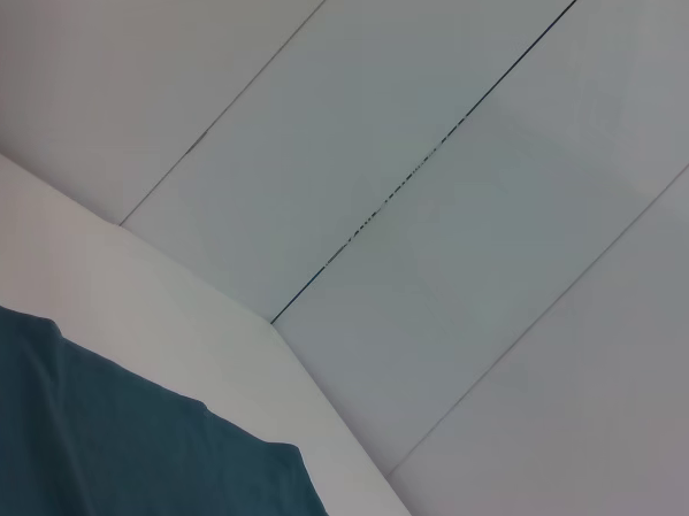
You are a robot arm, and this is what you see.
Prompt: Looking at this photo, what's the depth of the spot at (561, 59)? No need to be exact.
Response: About 1.21 m.

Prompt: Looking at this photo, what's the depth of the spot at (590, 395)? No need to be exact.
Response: About 0.97 m.

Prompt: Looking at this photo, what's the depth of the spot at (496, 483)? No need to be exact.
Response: About 0.99 m.

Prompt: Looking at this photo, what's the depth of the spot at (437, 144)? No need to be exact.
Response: About 1.27 m.

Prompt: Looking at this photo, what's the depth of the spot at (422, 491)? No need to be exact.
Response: About 1.04 m.

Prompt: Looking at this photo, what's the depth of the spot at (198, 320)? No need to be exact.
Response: About 0.97 m.

